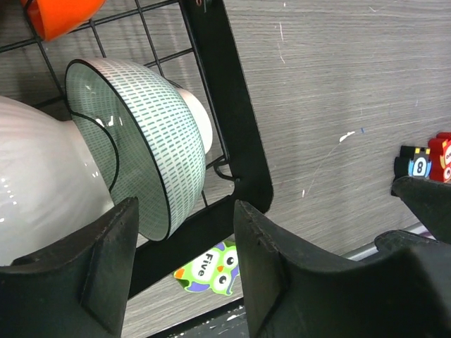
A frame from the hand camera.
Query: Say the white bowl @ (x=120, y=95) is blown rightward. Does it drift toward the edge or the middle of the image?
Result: the middle
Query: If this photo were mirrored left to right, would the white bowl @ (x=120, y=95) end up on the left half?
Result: no
